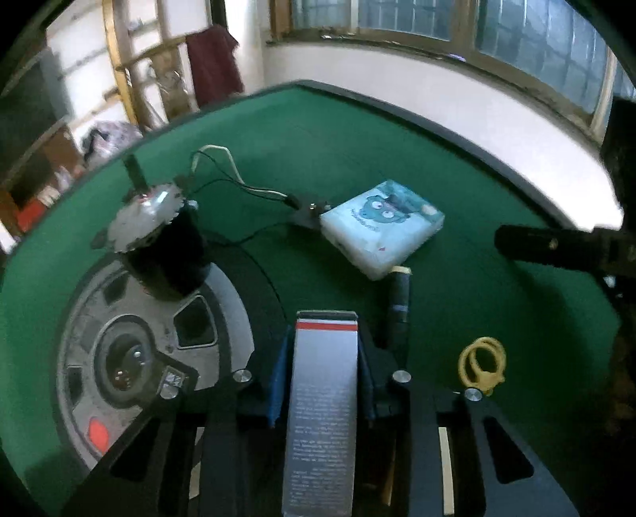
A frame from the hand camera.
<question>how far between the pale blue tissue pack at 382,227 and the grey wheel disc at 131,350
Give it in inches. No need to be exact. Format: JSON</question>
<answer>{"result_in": 8}</answer>
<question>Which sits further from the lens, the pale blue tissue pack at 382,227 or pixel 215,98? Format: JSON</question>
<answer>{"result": "pixel 215,98"}</answer>
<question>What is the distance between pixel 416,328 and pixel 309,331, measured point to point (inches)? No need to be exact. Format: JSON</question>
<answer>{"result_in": 3}</answer>
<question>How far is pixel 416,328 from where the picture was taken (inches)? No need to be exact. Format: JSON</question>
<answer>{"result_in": 6}</answer>
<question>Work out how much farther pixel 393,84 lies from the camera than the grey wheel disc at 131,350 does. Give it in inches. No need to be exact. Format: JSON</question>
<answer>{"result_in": 28}</answer>
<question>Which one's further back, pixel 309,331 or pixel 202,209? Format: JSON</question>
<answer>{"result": "pixel 202,209"}</answer>
